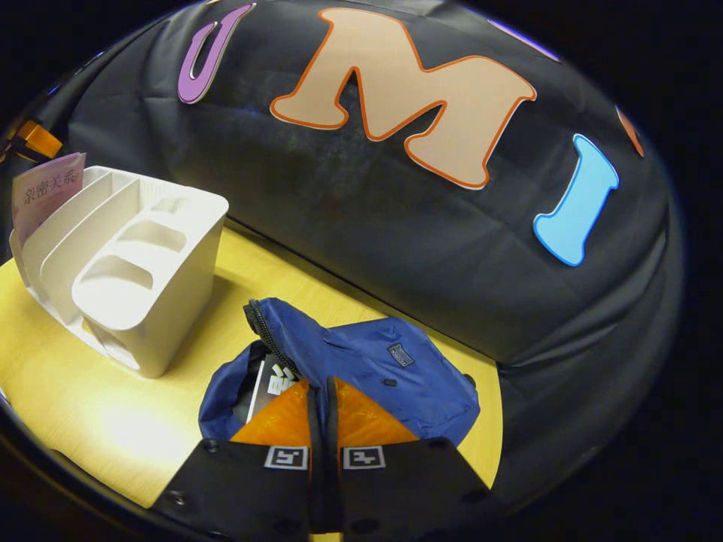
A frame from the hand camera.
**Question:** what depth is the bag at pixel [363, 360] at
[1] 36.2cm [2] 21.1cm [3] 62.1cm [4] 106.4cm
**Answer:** [1]

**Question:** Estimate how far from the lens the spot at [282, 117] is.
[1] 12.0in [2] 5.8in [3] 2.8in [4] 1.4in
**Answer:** [1]

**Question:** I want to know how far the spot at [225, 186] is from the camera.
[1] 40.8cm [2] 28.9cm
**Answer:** [1]

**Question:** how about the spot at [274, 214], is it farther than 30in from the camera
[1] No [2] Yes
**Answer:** [1]

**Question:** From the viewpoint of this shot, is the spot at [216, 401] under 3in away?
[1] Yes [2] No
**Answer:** [2]

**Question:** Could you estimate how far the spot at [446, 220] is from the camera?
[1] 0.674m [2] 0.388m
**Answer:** [2]

